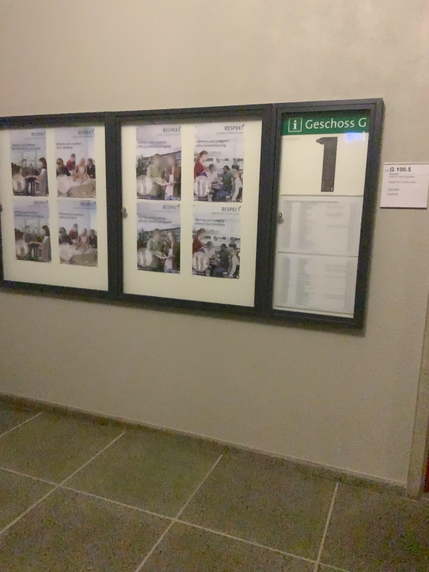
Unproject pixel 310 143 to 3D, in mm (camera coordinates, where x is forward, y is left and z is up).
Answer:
(2451, -498, 702)

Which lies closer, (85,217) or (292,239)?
(292,239)

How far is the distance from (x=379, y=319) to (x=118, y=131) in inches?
71.7

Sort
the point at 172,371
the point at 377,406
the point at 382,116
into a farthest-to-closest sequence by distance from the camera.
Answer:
1. the point at 172,371
2. the point at 377,406
3. the point at 382,116

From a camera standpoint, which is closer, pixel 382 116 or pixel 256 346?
pixel 382 116

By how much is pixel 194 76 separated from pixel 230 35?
0.28m

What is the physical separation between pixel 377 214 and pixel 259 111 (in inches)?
31.8

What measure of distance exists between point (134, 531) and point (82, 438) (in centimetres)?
94

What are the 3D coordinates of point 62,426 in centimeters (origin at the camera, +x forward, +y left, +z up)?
(310, 98, -96)

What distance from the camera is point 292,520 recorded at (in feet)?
7.43

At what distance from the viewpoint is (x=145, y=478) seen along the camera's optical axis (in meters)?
2.57

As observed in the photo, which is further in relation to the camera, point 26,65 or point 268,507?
point 26,65

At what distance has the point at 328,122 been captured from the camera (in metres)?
2.40

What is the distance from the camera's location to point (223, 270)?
9.01 feet

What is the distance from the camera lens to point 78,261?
3.12 meters

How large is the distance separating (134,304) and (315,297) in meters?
1.13

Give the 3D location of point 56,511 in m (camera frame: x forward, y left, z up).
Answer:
(2.29, 0.76, -1.11)

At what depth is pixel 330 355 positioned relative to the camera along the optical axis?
8.48 feet

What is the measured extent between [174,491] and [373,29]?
8.15ft

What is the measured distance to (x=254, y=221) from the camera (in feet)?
8.63

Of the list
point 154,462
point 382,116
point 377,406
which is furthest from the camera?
point 154,462

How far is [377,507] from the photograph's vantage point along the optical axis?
93.9 inches

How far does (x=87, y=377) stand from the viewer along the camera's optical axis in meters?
3.23
